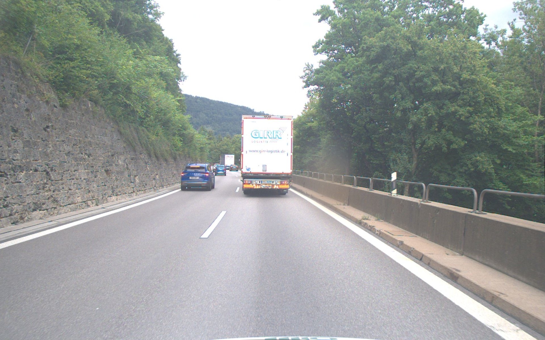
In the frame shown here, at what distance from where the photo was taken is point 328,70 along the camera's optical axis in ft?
128

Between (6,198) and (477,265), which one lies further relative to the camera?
(6,198)

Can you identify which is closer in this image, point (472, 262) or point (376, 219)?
point (472, 262)

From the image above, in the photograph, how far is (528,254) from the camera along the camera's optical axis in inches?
235

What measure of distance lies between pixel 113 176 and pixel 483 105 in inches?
759

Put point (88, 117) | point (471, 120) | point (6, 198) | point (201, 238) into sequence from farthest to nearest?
point (471, 120) > point (88, 117) > point (6, 198) > point (201, 238)

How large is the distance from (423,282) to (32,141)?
434 inches

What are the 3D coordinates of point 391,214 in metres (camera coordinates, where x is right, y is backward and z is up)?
(3.08, -12.35, -1.21)

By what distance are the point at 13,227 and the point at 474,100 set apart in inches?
850

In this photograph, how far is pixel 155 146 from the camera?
28.3m

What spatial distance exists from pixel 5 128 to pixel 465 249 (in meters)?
10.9

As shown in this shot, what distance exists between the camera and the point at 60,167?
46.1ft

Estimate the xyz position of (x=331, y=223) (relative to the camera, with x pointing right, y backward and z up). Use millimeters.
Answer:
(1527, -12800, -1498)

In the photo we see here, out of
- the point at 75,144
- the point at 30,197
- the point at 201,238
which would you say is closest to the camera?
the point at 201,238

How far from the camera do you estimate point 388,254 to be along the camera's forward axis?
322 inches

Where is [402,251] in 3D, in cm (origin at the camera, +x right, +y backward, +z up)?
(234, -853, -150)

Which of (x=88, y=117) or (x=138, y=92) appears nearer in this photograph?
(x=88, y=117)

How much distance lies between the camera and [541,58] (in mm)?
34552

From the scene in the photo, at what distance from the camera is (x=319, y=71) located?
3846 centimetres

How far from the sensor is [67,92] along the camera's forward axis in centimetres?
1592

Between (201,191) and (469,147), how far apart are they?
1568 centimetres

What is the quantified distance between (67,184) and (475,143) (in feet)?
72.7

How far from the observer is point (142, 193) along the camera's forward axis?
2284cm
